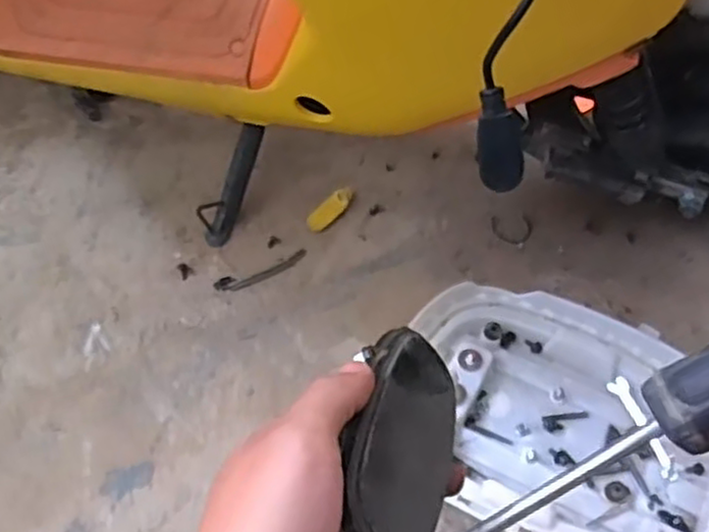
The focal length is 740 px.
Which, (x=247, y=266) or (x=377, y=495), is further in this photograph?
(x=247, y=266)

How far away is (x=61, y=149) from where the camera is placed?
1014 millimetres

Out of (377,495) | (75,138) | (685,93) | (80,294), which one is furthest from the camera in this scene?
(75,138)

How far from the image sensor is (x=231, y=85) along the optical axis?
2.558 ft

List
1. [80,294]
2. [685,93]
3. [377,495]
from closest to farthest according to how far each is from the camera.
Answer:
[377,495] → [685,93] → [80,294]

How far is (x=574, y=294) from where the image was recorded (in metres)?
0.882

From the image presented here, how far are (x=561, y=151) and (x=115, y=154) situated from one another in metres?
0.599

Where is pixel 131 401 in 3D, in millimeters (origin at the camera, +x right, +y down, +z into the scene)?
(-241, 146, 802)

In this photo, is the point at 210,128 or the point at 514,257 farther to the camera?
the point at 210,128

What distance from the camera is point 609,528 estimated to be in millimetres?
711

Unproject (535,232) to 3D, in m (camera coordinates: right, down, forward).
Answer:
(0.227, -0.042, 0.928)

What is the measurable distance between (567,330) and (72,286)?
0.579m

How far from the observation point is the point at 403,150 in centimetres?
99.6

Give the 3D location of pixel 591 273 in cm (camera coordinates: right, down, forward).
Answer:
(28.6, 0.9, 89.4)

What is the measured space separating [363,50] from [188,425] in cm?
42.9

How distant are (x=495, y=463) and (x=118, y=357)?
42.9 cm

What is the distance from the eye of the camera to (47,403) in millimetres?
796

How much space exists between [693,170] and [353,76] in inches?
13.59

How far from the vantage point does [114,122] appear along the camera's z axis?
104.1cm

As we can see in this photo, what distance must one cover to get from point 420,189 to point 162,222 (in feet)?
1.102

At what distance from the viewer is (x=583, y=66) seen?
57.0 cm

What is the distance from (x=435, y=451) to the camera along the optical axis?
0.977 ft

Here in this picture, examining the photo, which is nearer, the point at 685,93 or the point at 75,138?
the point at 685,93
